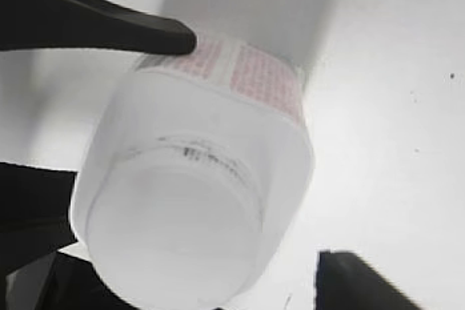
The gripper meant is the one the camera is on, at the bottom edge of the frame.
<question>Which way, and how far, should the hand shift sideways to be centered on the cap at (185, 232)?</question>
<answer>Right: 0.2 inches</answer>
